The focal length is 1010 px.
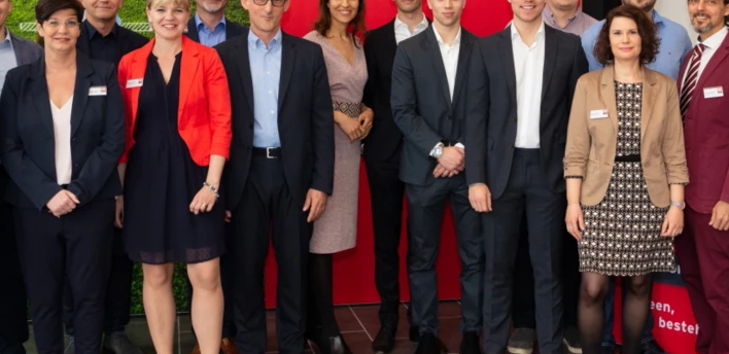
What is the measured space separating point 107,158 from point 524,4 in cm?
173

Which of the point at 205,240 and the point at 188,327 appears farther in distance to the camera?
the point at 188,327

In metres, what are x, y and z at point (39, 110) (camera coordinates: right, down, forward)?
(-1.17, -0.24, 3.69)

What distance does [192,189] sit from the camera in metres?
3.91

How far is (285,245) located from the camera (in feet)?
14.2

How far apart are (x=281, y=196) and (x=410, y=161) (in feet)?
1.95

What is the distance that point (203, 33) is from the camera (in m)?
4.78

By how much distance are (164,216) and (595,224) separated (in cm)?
164

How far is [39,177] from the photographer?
3667 millimetres

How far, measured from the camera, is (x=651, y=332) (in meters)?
4.62

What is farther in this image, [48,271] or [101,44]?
[101,44]

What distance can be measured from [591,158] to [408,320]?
6.41 ft

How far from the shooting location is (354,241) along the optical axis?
15.4 ft

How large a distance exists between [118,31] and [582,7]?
2.56m

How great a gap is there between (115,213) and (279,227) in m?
0.70

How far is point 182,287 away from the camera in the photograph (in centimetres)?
576

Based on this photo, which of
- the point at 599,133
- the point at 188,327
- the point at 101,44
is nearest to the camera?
the point at 599,133

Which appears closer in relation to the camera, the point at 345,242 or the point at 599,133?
the point at 599,133

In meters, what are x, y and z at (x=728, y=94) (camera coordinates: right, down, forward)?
(1.40, -0.32, 3.78)

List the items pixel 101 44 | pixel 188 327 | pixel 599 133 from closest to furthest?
pixel 599 133 → pixel 101 44 → pixel 188 327

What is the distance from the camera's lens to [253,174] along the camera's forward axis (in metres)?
4.21

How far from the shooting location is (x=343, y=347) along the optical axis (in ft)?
15.2

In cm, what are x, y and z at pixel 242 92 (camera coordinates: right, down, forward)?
(-50, -35, 413)
